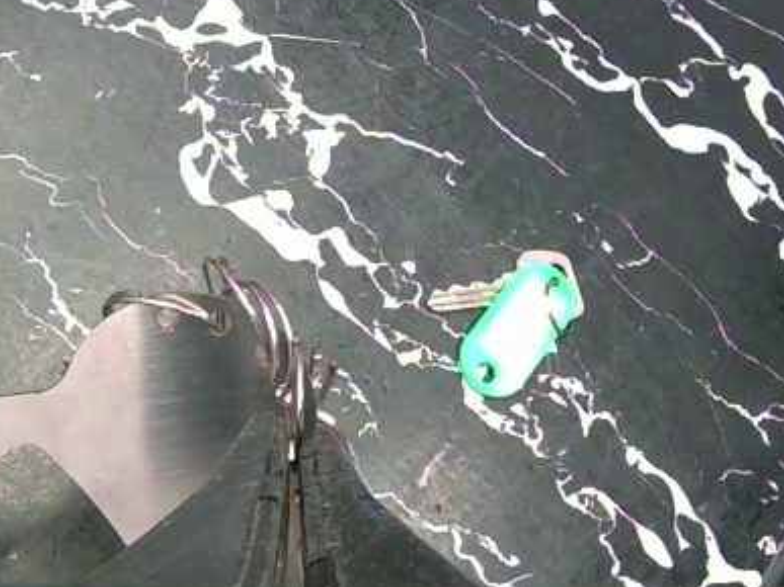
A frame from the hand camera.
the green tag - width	2.2 centimeters.
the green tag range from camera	26.7 centimeters.
